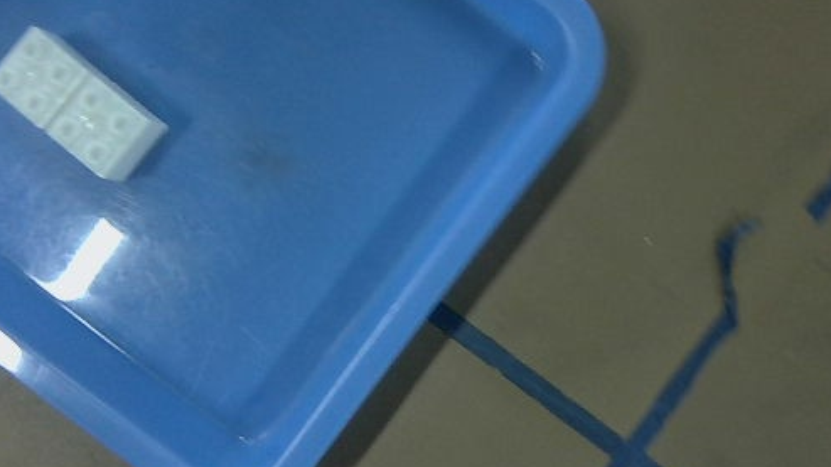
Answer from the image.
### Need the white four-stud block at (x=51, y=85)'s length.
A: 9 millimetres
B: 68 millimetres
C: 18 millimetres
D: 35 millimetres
B

